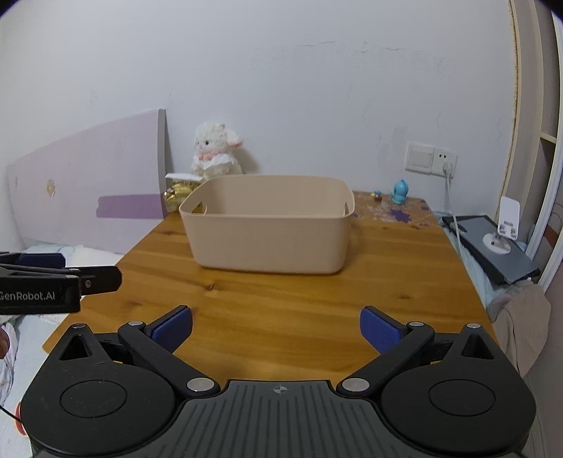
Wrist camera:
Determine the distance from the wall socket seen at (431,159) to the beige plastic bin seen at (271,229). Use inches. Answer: 24.2 in
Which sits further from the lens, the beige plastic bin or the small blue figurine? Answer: the small blue figurine
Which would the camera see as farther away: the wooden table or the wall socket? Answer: the wall socket
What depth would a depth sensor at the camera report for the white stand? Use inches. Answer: 22.5 in
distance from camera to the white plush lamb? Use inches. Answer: 27.9 in
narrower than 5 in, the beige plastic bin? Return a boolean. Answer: false
